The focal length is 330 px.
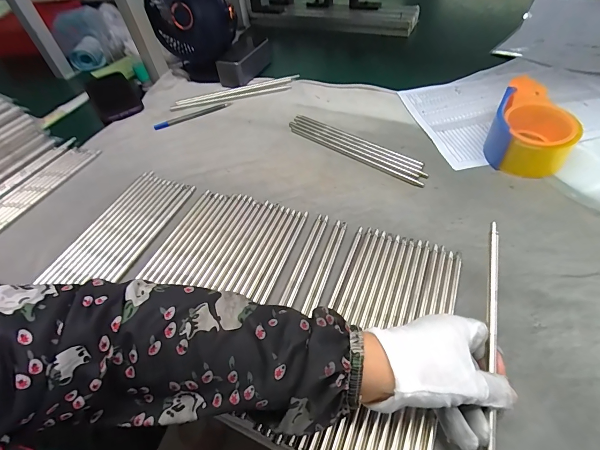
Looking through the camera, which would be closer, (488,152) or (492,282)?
(492,282)

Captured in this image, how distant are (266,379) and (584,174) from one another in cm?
45.2

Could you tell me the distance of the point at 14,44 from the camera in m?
0.872

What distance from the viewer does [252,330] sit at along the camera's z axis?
0.209 metres

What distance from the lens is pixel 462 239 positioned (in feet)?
1.194

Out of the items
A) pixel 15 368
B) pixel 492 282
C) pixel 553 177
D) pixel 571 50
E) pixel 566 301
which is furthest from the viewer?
pixel 571 50

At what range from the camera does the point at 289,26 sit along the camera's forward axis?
0.819 metres

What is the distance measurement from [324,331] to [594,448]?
8.56 inches

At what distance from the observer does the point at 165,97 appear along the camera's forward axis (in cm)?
65.0

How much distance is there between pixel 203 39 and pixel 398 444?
0.724m

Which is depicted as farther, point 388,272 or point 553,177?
point 553,177

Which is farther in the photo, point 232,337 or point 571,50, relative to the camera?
point 571,50

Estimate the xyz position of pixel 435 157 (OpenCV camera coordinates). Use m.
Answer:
(0.189, -0.094, 0.460)

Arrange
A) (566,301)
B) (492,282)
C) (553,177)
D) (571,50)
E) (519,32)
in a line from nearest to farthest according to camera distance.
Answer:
1. (492,282)
2. (566,301)
3. (553,177)
4. (571,50)
5. (519,32)

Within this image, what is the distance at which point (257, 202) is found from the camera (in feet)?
1.401

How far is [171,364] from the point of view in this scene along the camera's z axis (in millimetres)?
203

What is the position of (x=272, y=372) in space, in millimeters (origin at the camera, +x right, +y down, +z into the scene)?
(-16, 90, 201)

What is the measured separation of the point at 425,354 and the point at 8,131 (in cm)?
67.0

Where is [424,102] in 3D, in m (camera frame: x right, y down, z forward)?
(0.209, -0.205, 0.554)

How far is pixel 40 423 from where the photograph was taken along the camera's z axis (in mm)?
199

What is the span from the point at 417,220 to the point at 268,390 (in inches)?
10.31

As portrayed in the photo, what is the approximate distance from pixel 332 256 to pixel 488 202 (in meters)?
0.203

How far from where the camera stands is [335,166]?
1.542 ft
